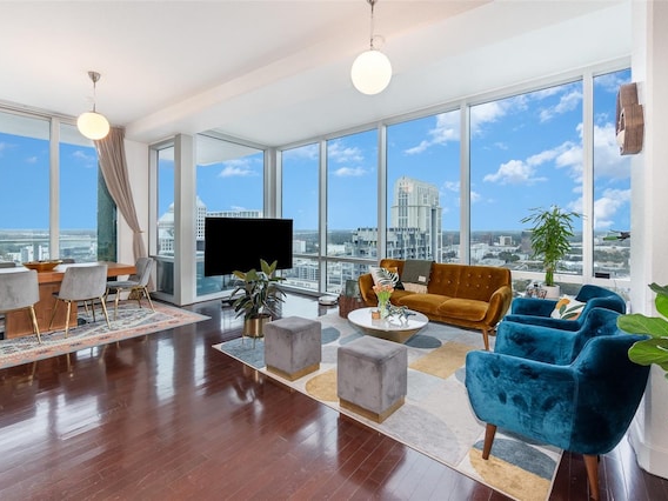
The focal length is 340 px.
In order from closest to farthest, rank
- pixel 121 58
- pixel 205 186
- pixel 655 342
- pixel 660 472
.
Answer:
pixel 655 342 → pixel 660 472 → pixel 121 58 → pixel 205 186

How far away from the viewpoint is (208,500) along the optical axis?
1.67 m

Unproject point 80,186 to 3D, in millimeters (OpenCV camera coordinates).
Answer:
(-4356, -1103, 5775)

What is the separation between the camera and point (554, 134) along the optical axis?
4.26 meters

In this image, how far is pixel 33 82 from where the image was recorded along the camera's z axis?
4.29 metres

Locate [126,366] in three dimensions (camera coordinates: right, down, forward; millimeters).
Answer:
(-2043, 1141, 3308)

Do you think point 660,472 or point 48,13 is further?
point 48,13

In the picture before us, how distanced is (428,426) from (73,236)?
6262 mm

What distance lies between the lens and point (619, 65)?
3.73 metres

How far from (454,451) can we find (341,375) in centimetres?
87

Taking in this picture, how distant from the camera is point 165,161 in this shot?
6576 millimetres

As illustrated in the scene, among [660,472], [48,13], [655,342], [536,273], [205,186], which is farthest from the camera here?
[205,186]

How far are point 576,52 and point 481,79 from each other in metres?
0.98

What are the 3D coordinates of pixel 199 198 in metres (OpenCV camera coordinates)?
(-2.53, -0.99, 6.33)

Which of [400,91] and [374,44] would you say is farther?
[400,91]

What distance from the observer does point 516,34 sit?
2870 mm

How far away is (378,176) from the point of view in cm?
591

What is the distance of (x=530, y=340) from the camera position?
2333mm

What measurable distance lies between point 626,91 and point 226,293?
6353 millimetres

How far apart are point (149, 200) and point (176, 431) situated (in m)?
5.53

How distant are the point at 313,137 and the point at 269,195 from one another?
5.34 ft

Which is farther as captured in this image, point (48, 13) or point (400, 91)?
point (400, 91)

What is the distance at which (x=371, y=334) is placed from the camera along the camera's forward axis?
3.54 metres
